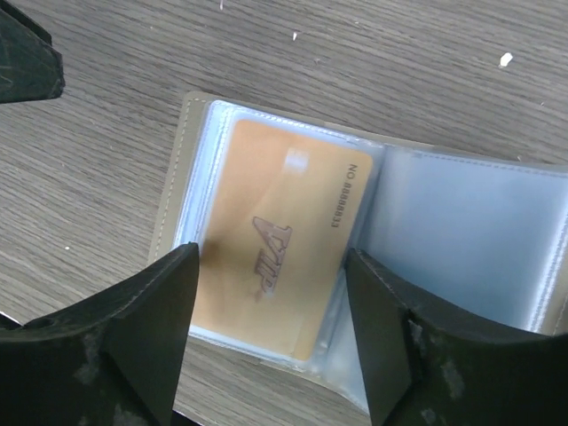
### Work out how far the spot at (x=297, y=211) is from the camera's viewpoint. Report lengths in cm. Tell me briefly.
Close to 14.6 centimeters.

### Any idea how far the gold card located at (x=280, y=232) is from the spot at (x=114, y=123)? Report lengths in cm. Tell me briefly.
roughly 9.2 centimeters

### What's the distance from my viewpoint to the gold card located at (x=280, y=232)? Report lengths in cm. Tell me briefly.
Around 14.8 centimeters.

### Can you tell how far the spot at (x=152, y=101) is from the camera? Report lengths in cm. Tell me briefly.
About 16.8 centimeters from the camera.

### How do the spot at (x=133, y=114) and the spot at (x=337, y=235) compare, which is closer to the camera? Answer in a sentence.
The spot at (x=337, y=235) is nearer.

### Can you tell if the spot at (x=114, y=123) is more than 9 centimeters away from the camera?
yes

